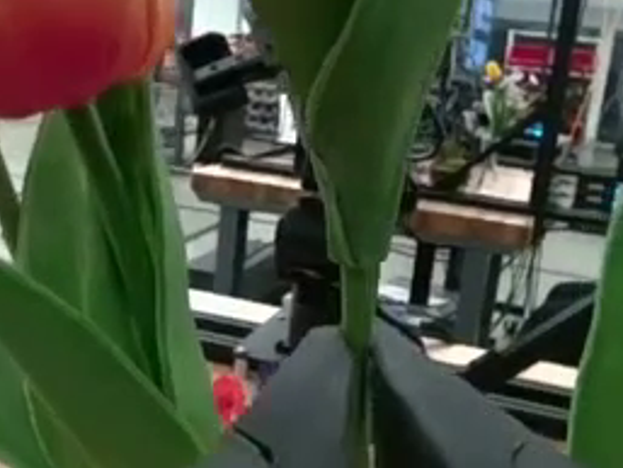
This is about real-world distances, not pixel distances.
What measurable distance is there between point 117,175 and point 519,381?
2.161ft

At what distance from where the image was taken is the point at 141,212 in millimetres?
113

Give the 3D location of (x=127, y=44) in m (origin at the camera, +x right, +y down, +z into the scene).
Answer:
(-0.021, -0.021, 0.088)

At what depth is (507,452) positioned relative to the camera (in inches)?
2.84

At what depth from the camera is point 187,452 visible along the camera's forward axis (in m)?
0.112

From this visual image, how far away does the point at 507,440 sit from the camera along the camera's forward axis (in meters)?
0.074

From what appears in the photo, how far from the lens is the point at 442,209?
1681mm

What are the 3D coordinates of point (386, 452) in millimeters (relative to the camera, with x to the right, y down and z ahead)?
(9, 26, 95)

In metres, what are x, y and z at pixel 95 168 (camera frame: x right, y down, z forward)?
(-0.030, -0.009, 0.108)

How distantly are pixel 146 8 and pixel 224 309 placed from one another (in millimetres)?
774

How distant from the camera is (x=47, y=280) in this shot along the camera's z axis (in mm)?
118

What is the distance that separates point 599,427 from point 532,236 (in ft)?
5.143

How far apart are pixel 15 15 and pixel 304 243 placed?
610 millimetres

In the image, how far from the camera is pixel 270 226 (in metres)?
1.985

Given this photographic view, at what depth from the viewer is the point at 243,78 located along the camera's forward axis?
0.553 meters

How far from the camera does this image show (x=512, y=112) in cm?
192.9
